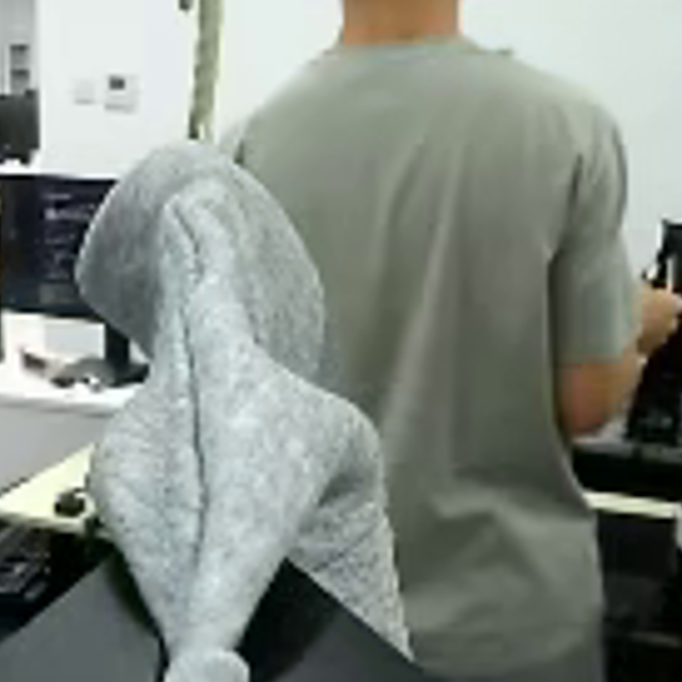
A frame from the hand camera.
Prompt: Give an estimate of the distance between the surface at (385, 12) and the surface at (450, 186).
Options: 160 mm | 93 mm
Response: 160 mm

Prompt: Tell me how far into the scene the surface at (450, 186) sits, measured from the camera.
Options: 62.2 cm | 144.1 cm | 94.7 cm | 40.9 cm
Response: 94.7 cm

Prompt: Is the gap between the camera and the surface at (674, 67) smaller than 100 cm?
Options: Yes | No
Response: No

